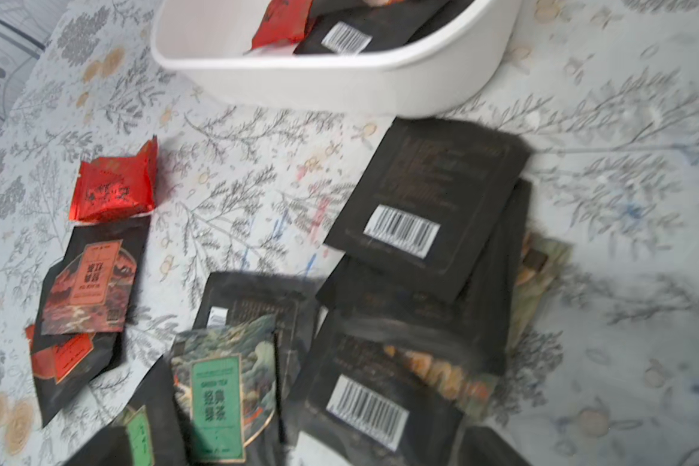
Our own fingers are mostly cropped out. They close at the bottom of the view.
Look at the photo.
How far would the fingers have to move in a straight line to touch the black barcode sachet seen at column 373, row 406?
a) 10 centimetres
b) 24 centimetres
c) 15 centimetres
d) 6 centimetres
a
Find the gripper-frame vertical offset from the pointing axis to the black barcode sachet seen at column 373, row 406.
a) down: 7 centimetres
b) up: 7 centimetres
a
